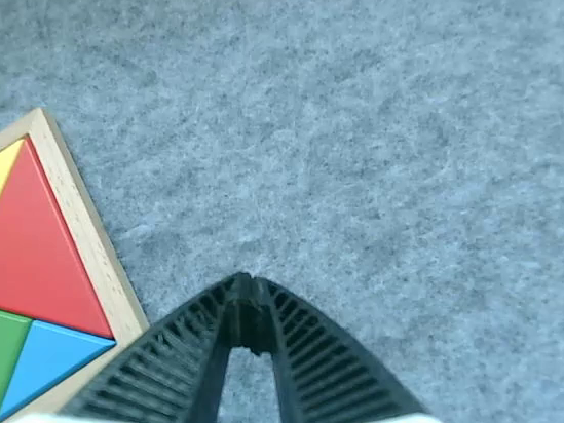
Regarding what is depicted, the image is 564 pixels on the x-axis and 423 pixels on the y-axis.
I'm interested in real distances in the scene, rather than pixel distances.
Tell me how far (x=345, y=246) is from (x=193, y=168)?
0.223 feet

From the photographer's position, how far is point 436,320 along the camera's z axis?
0.146m

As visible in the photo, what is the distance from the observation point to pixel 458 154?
16.1cm

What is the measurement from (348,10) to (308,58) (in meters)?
0.027

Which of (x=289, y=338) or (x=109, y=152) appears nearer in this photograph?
(x=289, y=338)

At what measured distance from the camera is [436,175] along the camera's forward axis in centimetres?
16.1

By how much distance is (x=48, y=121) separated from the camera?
0.198 metres

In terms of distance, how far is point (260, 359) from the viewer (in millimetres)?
154

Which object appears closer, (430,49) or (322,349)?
(322,349)

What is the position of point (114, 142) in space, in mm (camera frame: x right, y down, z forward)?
(-71, -29, 196)

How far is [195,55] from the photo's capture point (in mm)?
201

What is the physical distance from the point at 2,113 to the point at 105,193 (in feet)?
0.247

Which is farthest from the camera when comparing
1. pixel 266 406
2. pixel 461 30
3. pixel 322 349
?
pixel 461 30

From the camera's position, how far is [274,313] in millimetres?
110

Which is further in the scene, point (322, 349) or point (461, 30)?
point (461, 30)

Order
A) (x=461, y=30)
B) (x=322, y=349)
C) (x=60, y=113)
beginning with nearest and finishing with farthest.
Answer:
1. (x=322, y=349)
2. (x=461, y=30)
3. (x=60, y=113)

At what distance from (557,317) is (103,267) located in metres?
0.149

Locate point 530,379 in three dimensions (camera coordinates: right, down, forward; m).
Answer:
(0.071, 0.048, 0.135)

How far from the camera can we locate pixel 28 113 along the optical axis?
0.656ft

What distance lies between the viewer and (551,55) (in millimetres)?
164

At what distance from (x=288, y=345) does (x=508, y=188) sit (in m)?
0.097

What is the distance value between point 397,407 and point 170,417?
1.56 inches

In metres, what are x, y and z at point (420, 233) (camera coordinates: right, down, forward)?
(0.046, 0.007, 0.156)
